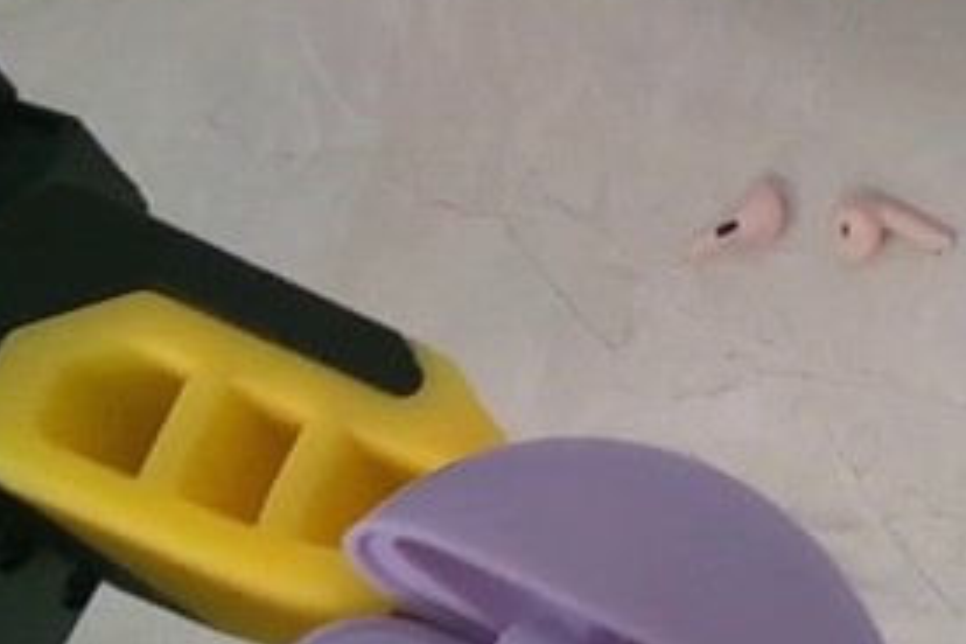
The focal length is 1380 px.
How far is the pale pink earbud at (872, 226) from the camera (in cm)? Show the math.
True size ≈ 2.9 cm
Edges: (831, 230), (939, 221)
Apparent size = √((939 − 831)² + (230 − 221)²) = 108 px
Distance = focal length × true size / apparent size = 1380 × 2.9 / 108 = 37.1 cm
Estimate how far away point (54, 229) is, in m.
0.12
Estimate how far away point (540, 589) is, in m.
0.10
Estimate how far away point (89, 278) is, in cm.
11.8
